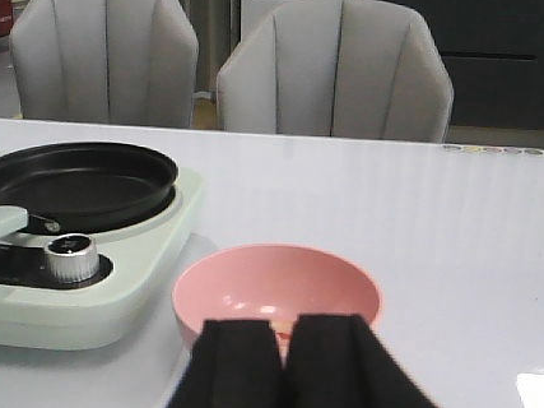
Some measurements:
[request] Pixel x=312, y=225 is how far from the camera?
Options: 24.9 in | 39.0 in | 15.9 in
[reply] 24.9 in
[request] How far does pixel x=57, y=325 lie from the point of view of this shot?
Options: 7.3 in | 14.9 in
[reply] 14.9 in
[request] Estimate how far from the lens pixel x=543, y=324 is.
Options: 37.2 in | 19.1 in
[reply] 19.1 in
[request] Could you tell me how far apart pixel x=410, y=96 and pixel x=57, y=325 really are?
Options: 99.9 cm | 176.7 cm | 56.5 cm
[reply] 99.9 cm
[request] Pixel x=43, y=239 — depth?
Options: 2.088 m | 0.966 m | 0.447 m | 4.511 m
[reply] 0.447 m
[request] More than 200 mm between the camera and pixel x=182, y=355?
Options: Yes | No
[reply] Yes
